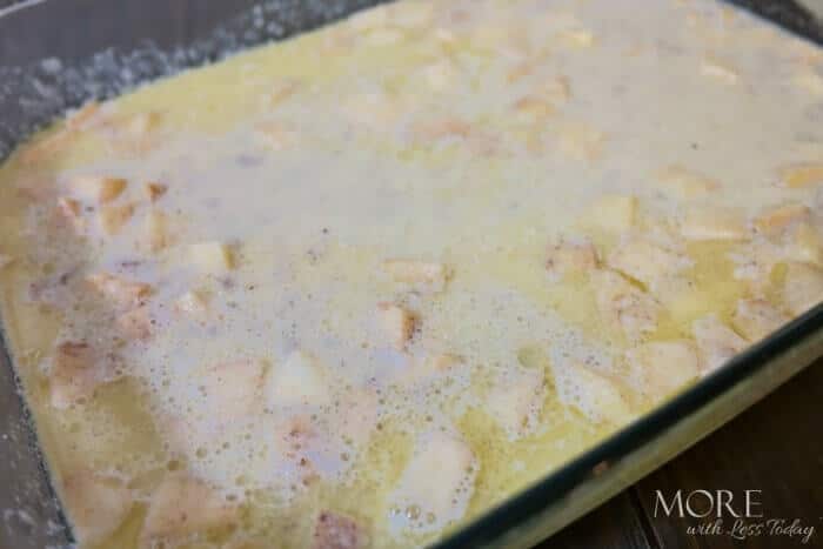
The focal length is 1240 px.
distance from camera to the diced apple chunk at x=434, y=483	289 mm
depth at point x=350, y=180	363 mm
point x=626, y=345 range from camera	314 mm
